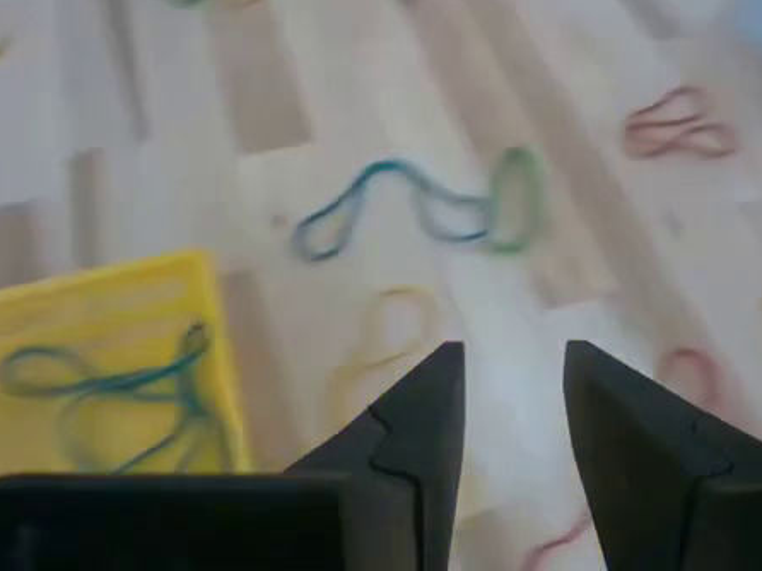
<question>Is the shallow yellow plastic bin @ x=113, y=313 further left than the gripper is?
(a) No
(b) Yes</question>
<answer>b</answer>
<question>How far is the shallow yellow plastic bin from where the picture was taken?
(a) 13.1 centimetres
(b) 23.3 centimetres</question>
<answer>b</answer>
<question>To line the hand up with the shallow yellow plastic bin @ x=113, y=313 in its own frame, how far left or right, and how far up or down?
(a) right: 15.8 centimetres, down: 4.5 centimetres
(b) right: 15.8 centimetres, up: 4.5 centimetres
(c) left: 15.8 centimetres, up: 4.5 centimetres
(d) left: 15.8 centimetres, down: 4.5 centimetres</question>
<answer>d</answer>
